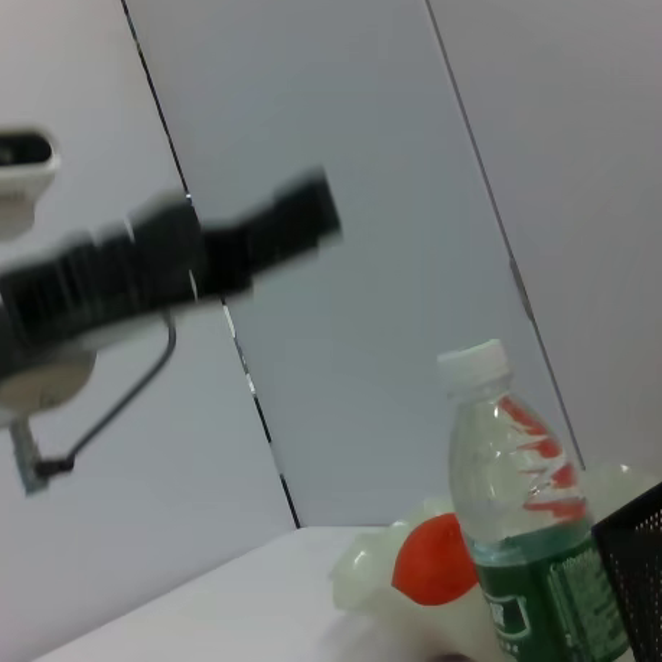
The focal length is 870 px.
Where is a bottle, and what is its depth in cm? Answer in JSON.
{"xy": [518, 496], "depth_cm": 38.8}
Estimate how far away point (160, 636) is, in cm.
75.1
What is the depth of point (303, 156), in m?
0.816
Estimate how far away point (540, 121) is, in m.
0.612
